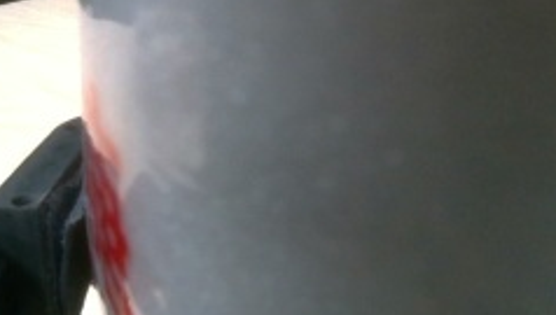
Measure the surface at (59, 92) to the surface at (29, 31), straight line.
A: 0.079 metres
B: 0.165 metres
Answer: B: 0.165 metres
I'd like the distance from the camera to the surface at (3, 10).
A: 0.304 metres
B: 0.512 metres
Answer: B: 0.512 metres
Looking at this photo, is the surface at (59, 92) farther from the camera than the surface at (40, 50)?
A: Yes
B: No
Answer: B: No
